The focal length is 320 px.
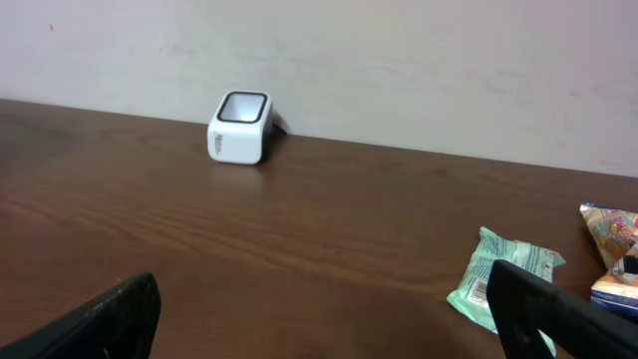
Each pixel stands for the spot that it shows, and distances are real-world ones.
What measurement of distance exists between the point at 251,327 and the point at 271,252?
0.301 feet

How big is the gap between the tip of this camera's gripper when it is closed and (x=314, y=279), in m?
0.240

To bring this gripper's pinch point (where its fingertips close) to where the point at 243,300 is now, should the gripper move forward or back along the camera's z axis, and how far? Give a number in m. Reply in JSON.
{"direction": "forward", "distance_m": 0.204}

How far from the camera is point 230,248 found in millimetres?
357

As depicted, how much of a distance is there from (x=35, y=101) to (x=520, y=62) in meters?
1.002

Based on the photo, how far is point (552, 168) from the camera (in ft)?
1.850

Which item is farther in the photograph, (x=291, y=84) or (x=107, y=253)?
(x=291, y=84)

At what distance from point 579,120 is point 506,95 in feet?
0.404

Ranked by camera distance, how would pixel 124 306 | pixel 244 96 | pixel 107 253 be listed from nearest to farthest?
pixel 124 306, pixel 107 253, pixel 244 96

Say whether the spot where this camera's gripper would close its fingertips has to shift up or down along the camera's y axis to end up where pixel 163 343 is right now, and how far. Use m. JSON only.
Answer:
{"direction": "down", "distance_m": 0.099}

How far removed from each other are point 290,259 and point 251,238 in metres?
0.056

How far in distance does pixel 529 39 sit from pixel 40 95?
3.235 feet

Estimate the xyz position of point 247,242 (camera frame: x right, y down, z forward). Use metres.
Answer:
(-0.078, 0.073, 0.368)

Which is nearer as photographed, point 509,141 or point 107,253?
point 107,253

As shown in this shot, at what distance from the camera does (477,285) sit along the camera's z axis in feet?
0.990

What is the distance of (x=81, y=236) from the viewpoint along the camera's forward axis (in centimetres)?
36.2

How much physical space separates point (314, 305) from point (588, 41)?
54.0 centimetres

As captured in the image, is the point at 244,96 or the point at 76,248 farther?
the point at 244,96

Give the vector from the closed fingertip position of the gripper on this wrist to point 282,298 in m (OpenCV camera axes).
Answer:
(-0.031, 0.078, 0.208)

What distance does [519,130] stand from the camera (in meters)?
0.548

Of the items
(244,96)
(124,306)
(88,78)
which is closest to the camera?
(124,306)

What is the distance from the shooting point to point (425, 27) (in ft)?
1.661

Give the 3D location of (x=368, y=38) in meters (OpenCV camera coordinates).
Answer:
(0.086, -0.230, 0.531)

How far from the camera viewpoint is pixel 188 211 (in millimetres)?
411

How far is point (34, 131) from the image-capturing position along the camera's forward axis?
60.7cm

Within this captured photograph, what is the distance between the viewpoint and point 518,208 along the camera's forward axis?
0.451 m

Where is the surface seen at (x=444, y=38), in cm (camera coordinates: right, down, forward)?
(20.2, -22.1, 50.8)
